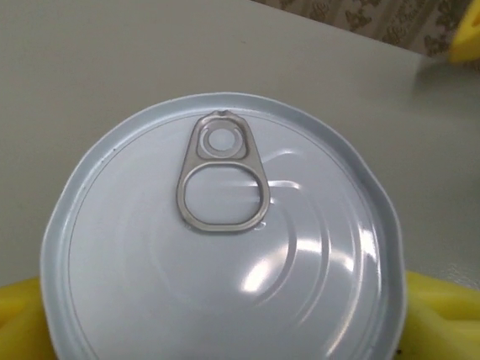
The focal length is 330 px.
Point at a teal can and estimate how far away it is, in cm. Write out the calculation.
Position in the image: (223, 242)
Endpoints: (47, 226), (399, 226)
Size in the image = 399 - 47 = 352 px
Actual size ≈ 7.5 cm
Distance from the camera = focal length × actual size / size in the image = 330 × 7.5 / 352 = 7.0 cm
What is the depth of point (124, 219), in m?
0.073
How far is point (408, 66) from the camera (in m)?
0.179
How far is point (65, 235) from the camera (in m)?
0.071
